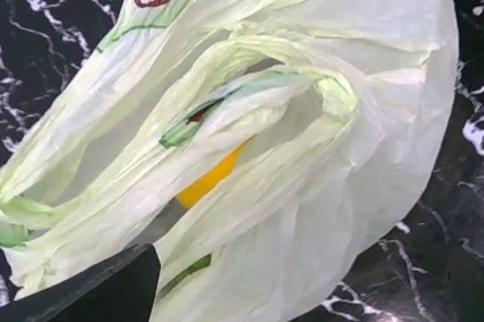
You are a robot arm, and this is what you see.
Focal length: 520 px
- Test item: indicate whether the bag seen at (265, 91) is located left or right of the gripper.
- left
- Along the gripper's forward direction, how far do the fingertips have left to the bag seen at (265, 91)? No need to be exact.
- 7 centimetres
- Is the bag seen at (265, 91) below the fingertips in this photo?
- no
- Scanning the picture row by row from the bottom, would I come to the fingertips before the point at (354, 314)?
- no
